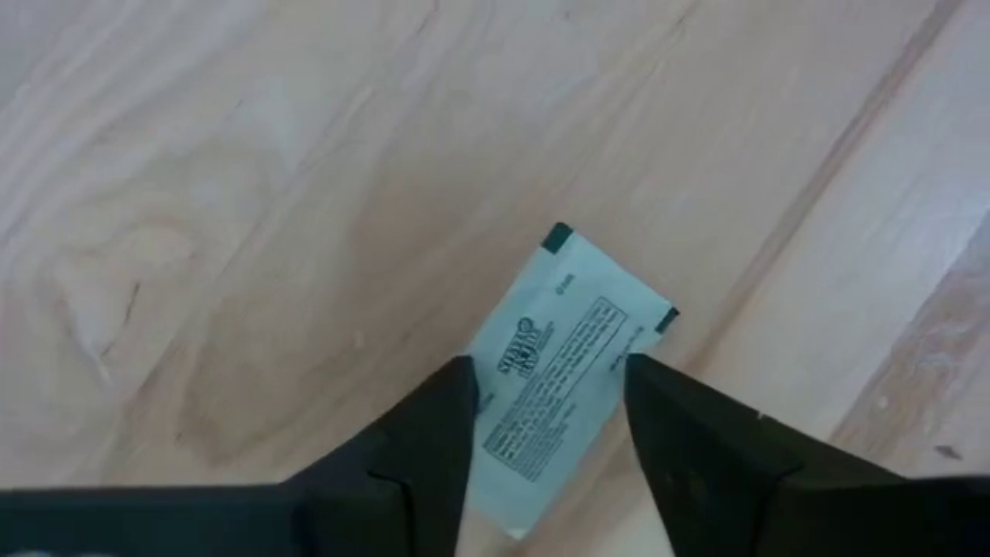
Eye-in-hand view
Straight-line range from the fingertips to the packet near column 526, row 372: 0.5 in.
